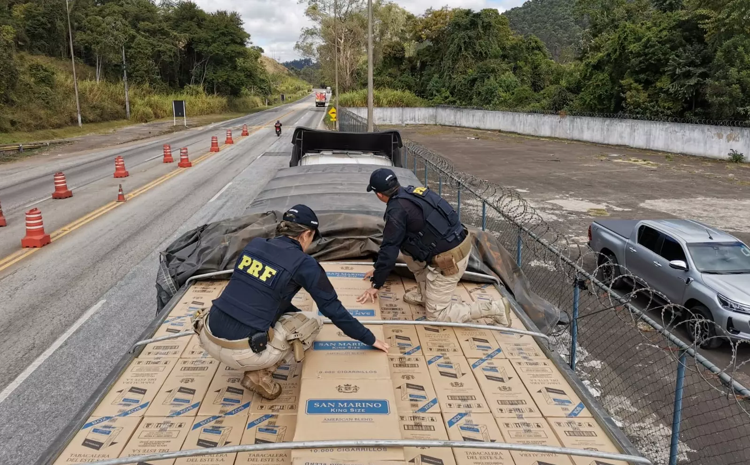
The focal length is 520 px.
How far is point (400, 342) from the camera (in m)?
4.69
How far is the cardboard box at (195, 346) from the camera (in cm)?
456.6
